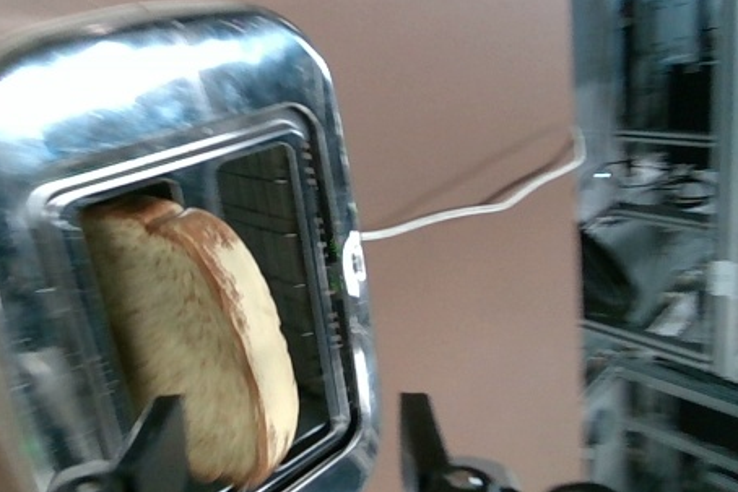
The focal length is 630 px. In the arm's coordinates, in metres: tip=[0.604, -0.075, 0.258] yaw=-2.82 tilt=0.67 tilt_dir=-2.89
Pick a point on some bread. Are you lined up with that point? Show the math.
Bread: at (192, 354)
Going straight down, the gripper lands at: (210, 366)
Error right in the picture ≈ -0.002 m
Error up in the picture ≈ 0.001 m
Picture right, in the arm's axes = (cos(yaw), sin(yaw)) = (cos(-2.82), sin(-2.82)) = (-0.949, -0.316)
Picture up, in the arm's axes = (-sin(yaw), cos(yaw)) = (0.316, -0.949)
Move = error right · picture right + error up · picture up = -0.002 · (-0.949, -0.316) + 0.001 · (0.316, -0.949) = (0.002, 0.000) m
Goal = tip + move = (0.604, -0.075) + (0.002, 0.000) = (0.606, -0.075) m
Length of the move = √(0.002² + 0.000²) = 0.002 m
Lined up (within 0.02 m)? 0.002 < 0.02, so yes
